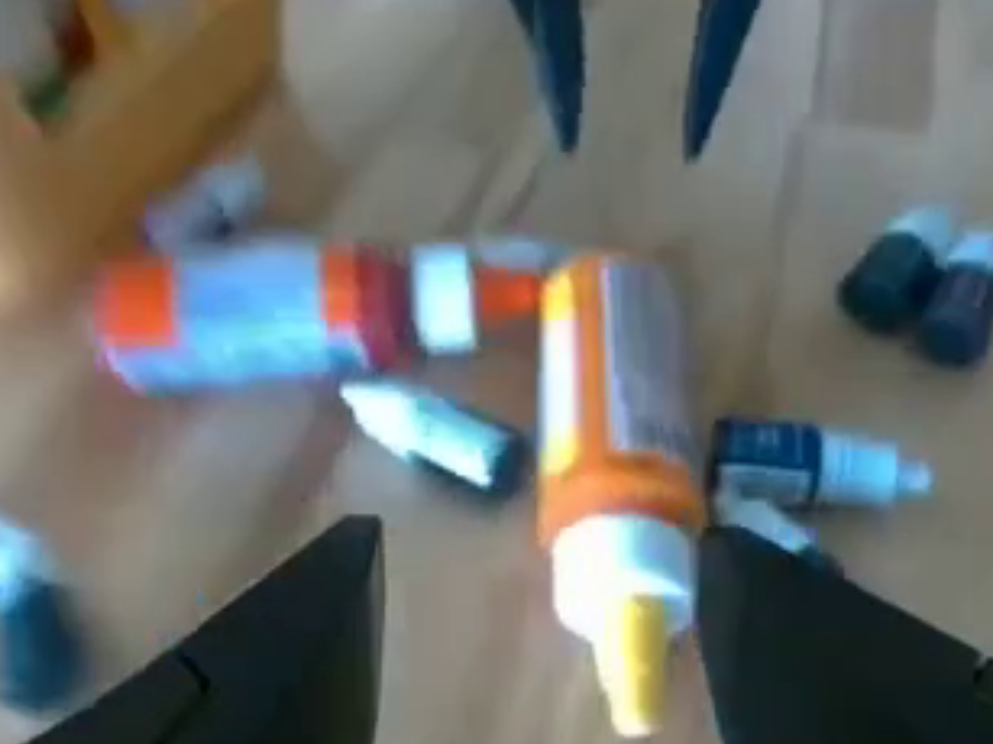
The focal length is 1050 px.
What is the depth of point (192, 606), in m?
0.242
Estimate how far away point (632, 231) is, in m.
0.329
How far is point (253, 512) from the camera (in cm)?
26.0
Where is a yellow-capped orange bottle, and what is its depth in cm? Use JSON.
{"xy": [619, 509], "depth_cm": 21.4}
